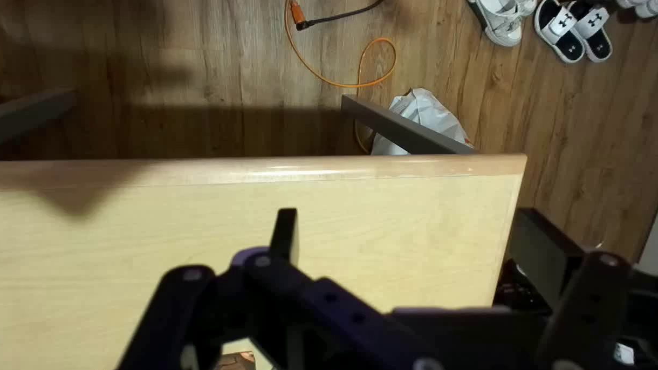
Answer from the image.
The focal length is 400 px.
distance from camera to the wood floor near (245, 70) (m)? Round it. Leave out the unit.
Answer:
1.2
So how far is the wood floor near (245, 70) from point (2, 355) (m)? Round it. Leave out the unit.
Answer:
0.9
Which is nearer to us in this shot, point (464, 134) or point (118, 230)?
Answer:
point (118, 230)
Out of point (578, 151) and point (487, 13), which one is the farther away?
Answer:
point (578, 151)
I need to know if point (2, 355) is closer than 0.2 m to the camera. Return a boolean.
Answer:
false
